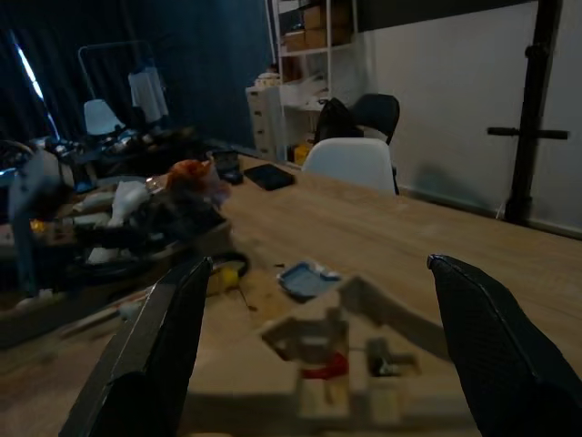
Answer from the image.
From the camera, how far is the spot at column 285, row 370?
About 0.276 m
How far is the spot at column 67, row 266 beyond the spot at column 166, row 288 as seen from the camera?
About 0.366 m
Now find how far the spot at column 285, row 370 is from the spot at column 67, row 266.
About 0.324 m
